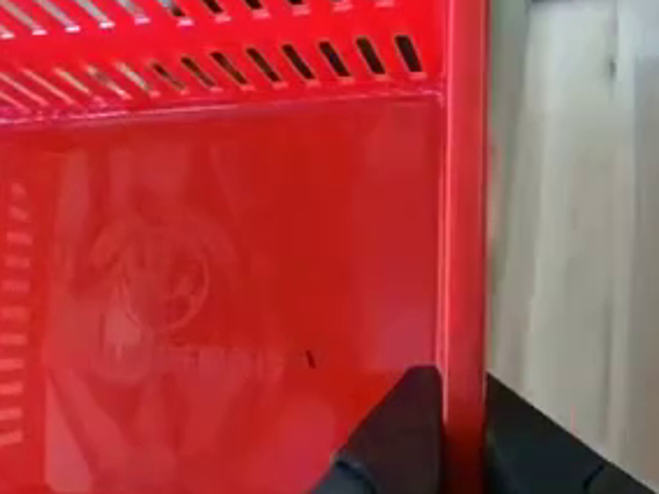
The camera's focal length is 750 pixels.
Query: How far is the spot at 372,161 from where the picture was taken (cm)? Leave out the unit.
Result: 18.2
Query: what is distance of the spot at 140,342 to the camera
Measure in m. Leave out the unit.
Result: 0.197
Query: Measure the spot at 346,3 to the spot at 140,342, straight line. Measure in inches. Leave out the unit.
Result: 4.0
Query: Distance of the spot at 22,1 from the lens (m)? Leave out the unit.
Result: 0.163
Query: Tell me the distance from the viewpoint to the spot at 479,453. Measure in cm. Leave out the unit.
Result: 8.4
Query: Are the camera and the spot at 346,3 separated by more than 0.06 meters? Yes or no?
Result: Yes
